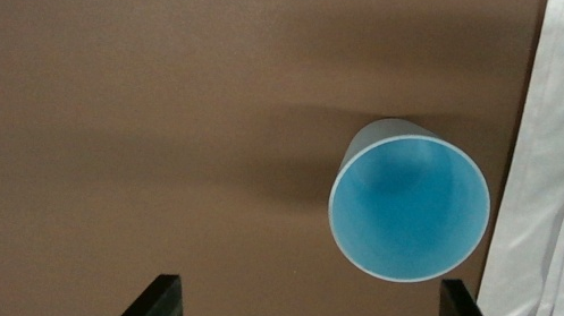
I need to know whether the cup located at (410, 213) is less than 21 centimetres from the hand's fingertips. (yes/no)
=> yes
